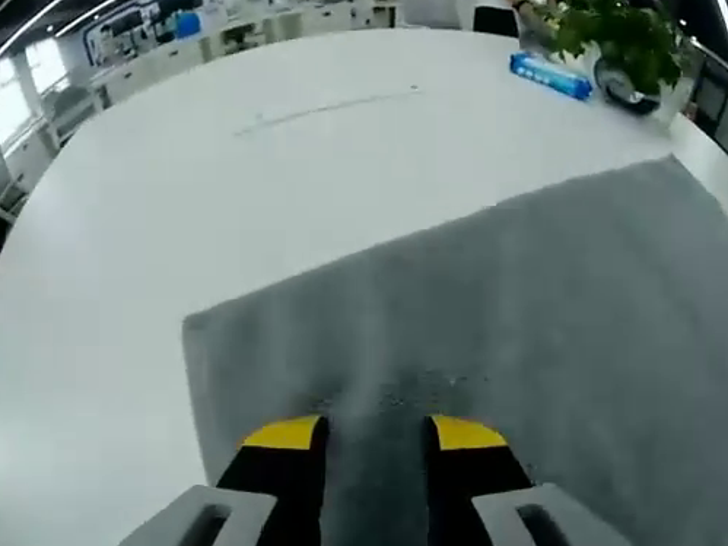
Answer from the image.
depth order the surface at column 518, row 67 vs the surface at column 590, row 460 - farther = surface at column 518, row 67
closer to camera (the surface at column 342, row 317 vs the surface at column 359, row 243) = surface at column 342, row 317
the surface at column 206, row 111 vs the surface at column 385, row 161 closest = surface at column 385, row 161
the surface at column 385, row 161 to the surface at column 518, row 67 dist (cm) = 45.6
